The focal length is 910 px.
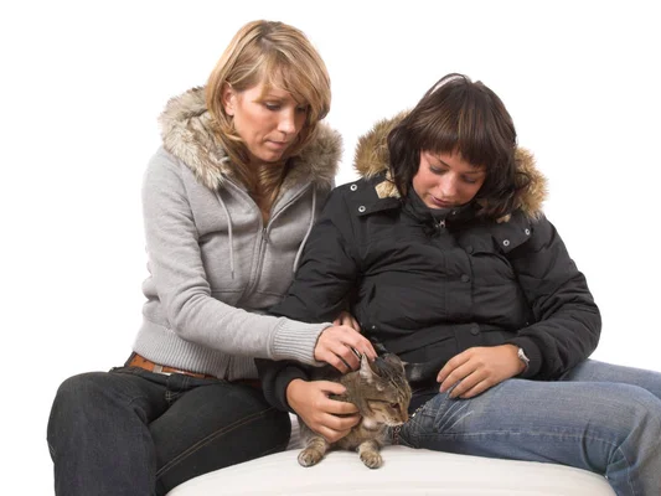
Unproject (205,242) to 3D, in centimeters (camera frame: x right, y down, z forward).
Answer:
(-29, -1, 210)

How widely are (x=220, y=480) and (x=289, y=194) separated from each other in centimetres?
69

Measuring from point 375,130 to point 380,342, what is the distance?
0.51 meters

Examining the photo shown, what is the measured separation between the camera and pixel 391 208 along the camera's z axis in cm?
205

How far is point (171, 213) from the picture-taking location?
6.61 feet

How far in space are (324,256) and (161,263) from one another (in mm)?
358

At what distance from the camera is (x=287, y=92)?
195 centimetres

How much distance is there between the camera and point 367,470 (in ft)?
5.72

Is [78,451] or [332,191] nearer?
[78,451]

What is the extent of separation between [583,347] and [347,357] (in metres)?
0.55

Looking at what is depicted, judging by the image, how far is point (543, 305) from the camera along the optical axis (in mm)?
2055

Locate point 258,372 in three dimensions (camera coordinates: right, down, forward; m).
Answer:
(-0.16, 0.28, 2.01)

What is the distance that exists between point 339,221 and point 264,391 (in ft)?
1.36

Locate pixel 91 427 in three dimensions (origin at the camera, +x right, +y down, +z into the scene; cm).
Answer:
(-46, 35, 176)

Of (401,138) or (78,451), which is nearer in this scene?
(78,451)

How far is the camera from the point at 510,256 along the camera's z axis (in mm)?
2075

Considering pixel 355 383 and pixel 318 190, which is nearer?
pixel 355 383

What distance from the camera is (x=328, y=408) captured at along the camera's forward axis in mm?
1767

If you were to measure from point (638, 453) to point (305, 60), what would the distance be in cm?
104

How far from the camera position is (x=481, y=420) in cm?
180

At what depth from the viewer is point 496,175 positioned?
1.99 metres
